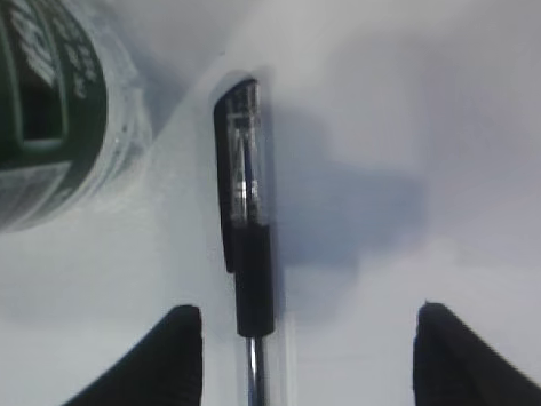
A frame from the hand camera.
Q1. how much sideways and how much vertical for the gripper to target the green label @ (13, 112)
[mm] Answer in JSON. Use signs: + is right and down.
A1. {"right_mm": -44, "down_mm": -55}

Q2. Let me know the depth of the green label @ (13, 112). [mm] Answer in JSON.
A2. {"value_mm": 82}

